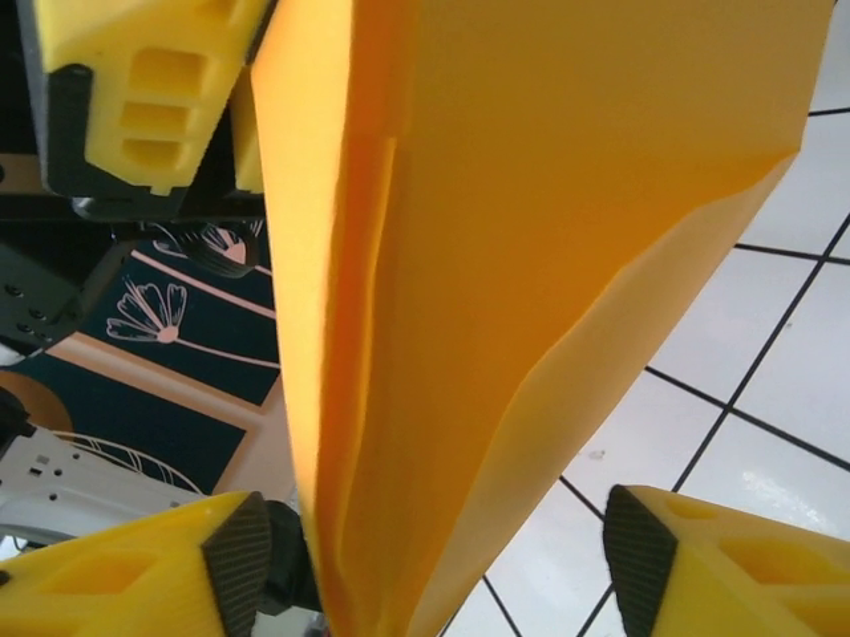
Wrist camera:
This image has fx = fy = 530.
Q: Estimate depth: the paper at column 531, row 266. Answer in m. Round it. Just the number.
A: 0.07
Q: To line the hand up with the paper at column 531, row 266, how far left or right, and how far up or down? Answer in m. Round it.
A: right by 0.01; up by 0.05
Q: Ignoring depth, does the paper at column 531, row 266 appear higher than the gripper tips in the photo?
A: yes
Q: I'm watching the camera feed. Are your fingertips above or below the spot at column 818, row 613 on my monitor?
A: above
